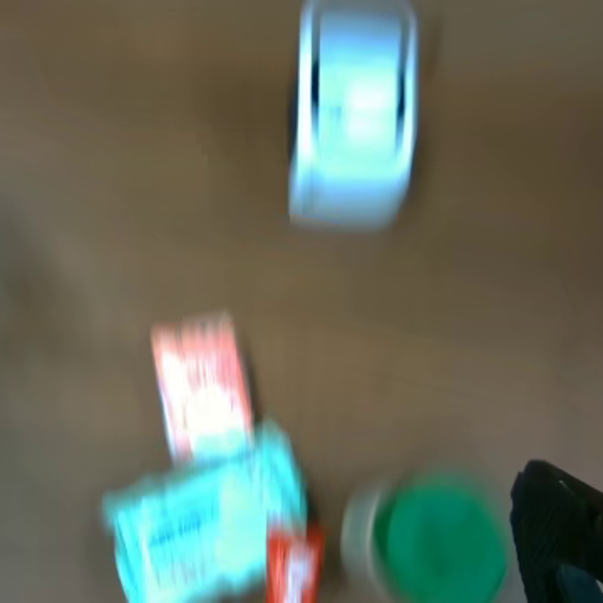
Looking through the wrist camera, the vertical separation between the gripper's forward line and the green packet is 17.6 cm down.
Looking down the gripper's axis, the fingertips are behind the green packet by 15.3 cm.
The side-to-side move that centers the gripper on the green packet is 2.7 cm to the left.
